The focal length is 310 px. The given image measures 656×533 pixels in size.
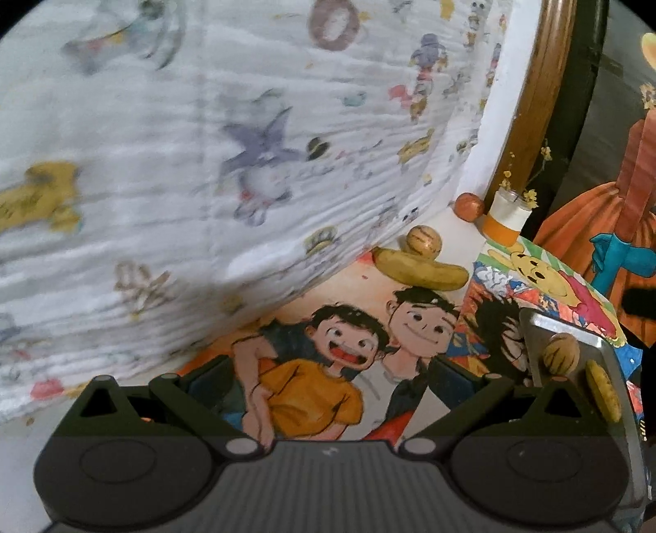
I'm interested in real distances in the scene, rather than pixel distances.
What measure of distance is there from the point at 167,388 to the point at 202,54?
119 millimetres

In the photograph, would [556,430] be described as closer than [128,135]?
Yes

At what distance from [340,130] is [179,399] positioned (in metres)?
0.165

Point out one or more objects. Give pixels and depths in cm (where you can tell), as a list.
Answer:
- flat yellow fruit (602,390)
- round tan striped fruit (424,241): 37.7 cm
- grey metal tray (574,336)
- white printed cloth (205,164): 11.7 cm
- red apple (470,206): 56.2 cm
- yellow banana (422,269): 34.3 cm

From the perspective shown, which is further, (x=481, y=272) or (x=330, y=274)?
(x=481, y=272)

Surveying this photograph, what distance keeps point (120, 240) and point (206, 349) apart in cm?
12.5

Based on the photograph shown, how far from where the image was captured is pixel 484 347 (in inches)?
11.61

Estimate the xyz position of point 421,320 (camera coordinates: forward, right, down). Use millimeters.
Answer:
(311, 96, 38)

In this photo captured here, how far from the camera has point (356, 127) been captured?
0.178 meters

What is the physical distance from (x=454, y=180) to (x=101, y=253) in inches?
24.96

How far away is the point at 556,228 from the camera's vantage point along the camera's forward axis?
0.681m

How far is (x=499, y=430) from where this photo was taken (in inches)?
2.33

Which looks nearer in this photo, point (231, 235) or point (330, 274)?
point (231, 235)

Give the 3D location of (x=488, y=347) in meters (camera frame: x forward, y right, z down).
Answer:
(0.298, 0.174, 0.069)

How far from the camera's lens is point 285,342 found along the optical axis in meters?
0.244

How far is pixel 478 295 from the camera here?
0.376 metres

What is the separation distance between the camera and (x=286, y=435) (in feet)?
0.604

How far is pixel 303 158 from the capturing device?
160mm
